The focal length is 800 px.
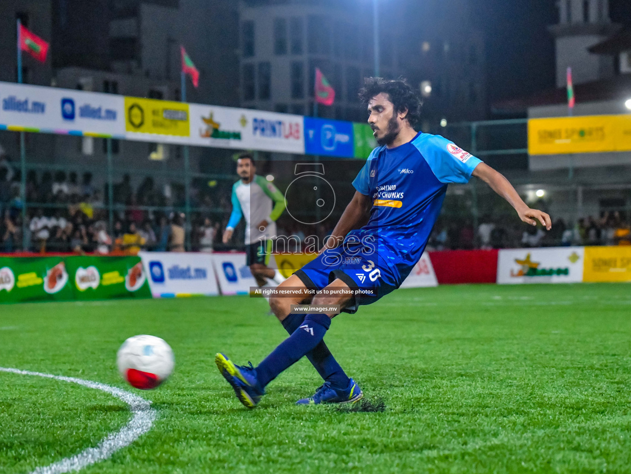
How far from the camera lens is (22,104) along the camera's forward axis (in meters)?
15.7

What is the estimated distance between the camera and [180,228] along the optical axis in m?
19.5

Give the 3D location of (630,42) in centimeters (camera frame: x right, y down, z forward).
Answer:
(1488, -919, 3797)

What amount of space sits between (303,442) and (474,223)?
21642 millimetres

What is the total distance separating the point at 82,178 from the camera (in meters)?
19.3

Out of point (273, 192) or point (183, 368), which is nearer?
point (183, 368)

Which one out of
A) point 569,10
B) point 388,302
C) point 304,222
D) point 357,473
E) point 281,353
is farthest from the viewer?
point 569,10

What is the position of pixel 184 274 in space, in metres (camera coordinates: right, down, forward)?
(-3.09, 0.88, 18.87)

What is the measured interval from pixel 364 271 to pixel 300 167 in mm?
20838

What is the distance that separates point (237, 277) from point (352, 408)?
15.2 m

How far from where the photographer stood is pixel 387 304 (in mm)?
15018

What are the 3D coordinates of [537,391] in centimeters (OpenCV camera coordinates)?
(142, 98, 512)

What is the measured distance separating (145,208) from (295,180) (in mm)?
6032

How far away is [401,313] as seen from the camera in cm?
1287

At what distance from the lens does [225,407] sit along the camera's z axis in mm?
4694

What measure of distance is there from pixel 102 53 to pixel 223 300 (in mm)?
33964

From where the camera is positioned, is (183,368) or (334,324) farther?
(334,324)

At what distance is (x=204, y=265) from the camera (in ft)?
63.1

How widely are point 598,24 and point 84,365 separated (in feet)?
146

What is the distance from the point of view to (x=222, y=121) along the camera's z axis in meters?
19.4

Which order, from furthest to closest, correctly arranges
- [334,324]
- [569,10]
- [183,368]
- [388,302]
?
[569,10] > [388,302] > [334,324] > [183,368]

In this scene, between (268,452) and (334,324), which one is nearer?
(268,452)

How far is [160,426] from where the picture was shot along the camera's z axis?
13.5 ft
